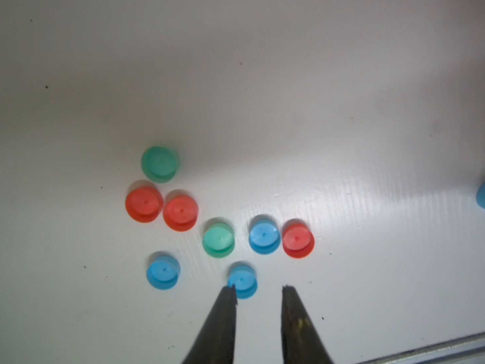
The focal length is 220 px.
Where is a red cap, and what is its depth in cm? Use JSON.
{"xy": [144, 200], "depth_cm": 17.3}
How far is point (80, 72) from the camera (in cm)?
15.3
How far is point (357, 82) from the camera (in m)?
0.159
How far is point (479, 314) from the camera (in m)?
0.210
